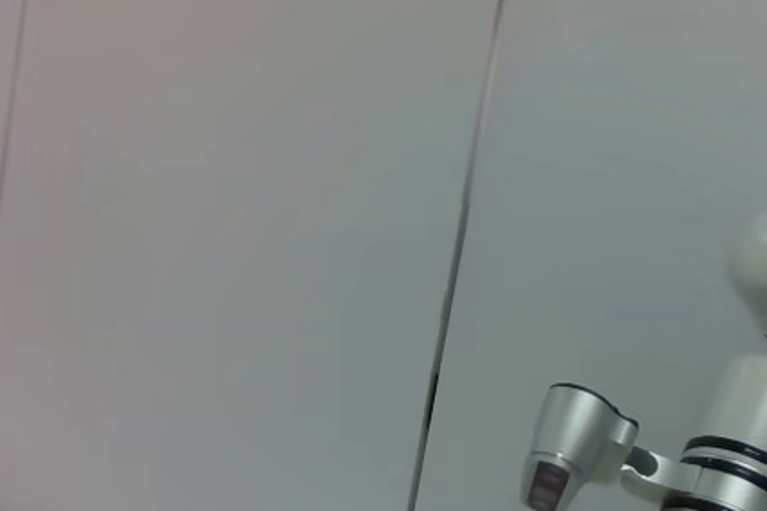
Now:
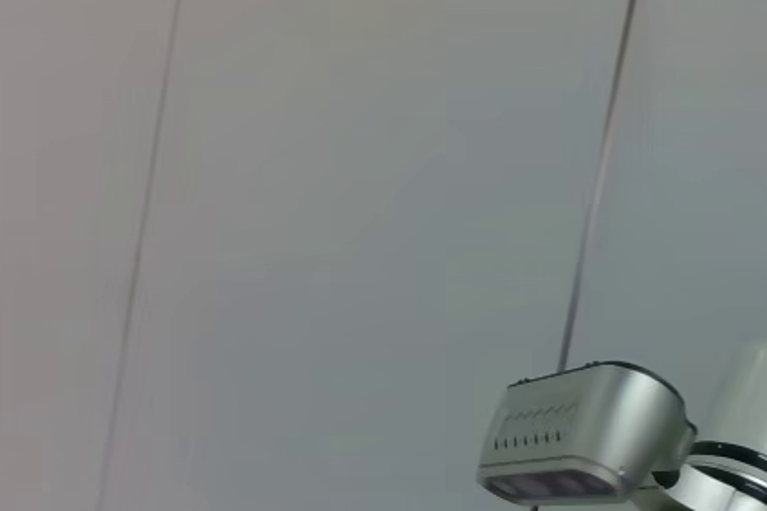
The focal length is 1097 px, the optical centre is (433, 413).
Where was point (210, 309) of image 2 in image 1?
[91, 200]
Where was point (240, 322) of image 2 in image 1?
[124, 214]
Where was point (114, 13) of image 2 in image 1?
out of view
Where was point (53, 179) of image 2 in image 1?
out of view
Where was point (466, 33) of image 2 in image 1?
out of view
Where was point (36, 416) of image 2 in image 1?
out of view
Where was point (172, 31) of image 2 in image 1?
out of view
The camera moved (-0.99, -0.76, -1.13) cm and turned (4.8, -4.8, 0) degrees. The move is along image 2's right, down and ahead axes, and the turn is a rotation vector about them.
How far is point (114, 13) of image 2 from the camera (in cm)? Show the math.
Match in image 1: out of view, so can't triangulate
Estimated depth ≈ 92.3 cm
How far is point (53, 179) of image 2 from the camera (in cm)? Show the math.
Match in image 1: out of view, so can't triangulate
Estimated depth ≈ 94.7 cm
